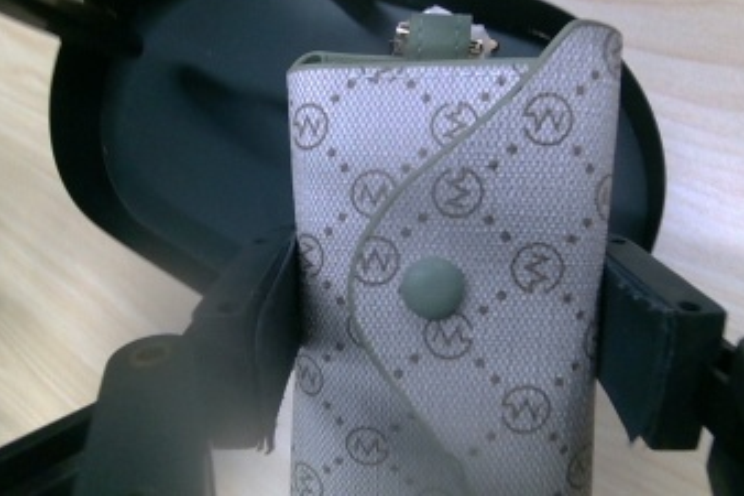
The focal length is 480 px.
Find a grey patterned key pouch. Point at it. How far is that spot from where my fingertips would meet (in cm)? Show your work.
Where the fingertips would meet: pixel (428, 259), depth ≈ 11.2 cm
Grey patterned key pouch: pixel (454, 298), depth ≈ 7.8 cm
Ahead = object depth - fingertip depth = 7.8 - 11.2 = -3.4 cm
Right of the fingertips ≈ 0.2 cm
Down from the fingertips ≈ 0.5 cm
Total distance = sqrt(ahead^2 + right^2 + down^2) = sqrt((-3.4)^2 + 0.2^2 + 0.5^2) = 3.4 cm
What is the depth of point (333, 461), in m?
0.087
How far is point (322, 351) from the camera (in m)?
0.086
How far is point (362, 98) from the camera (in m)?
0.079
